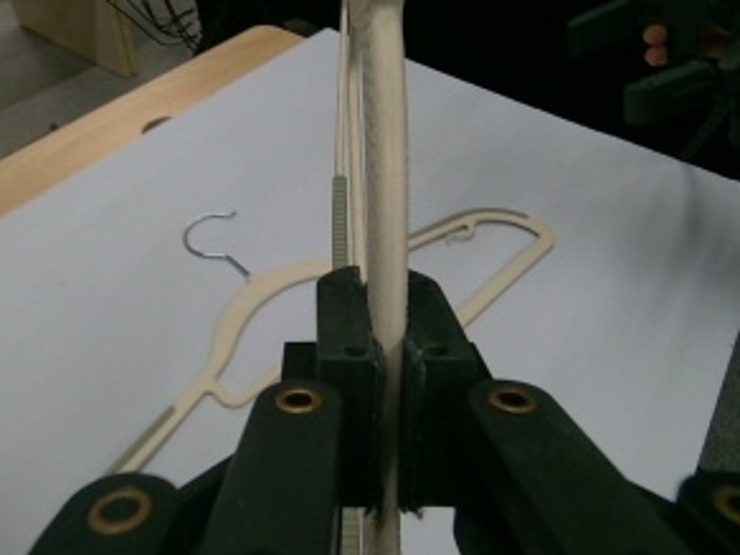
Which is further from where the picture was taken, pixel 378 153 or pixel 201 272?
pixel 201 272

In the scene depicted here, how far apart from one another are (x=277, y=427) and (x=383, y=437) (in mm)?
25

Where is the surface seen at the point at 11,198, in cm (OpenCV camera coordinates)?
(-31.4, -6.9, 45.0)

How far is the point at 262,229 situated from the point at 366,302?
0.342m

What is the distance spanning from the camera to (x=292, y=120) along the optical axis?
20.86 inches

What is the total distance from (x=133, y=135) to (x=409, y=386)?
1.711 ft

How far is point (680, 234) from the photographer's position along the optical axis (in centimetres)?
47.2

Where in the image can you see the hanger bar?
[381,231]

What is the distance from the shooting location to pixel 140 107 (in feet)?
1.814

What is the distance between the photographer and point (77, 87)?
158.3cm

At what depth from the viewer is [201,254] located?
404 millimetres

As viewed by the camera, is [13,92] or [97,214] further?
[13,92]

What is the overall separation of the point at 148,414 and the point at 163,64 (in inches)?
65.51

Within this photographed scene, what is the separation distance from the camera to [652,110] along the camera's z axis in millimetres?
312

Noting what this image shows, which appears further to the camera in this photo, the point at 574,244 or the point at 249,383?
the point at 574,244

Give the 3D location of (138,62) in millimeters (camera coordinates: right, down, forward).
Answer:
(-737, -685, 1679)

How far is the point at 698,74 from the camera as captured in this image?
30.6 cm

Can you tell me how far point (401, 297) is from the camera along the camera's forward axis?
0.091 meters
